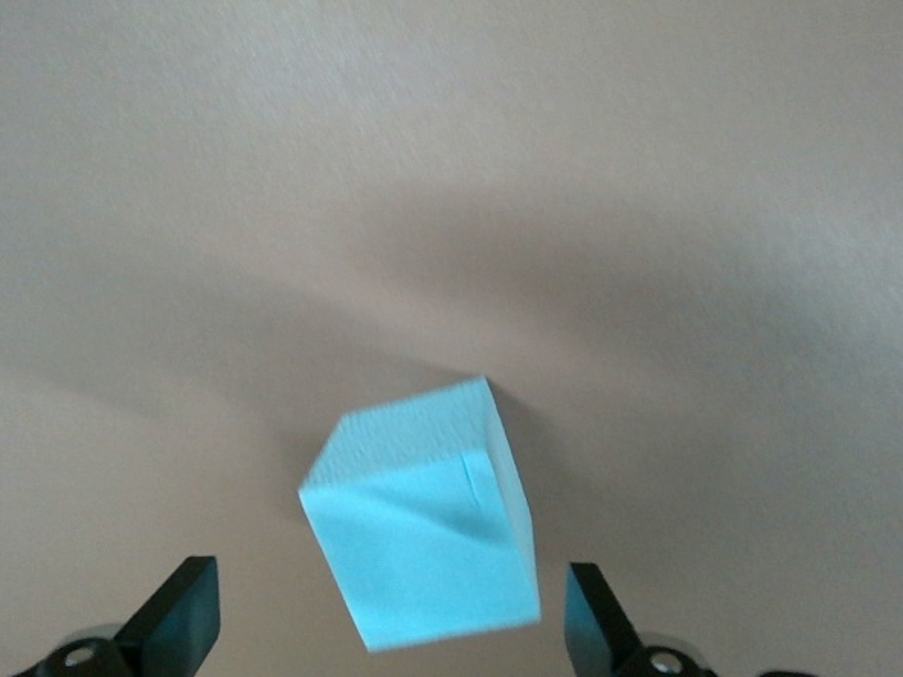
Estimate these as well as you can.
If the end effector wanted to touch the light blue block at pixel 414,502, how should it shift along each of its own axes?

0.006 metres right, 0.022 metres up, 0.010 metres forward

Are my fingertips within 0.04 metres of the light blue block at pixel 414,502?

yes

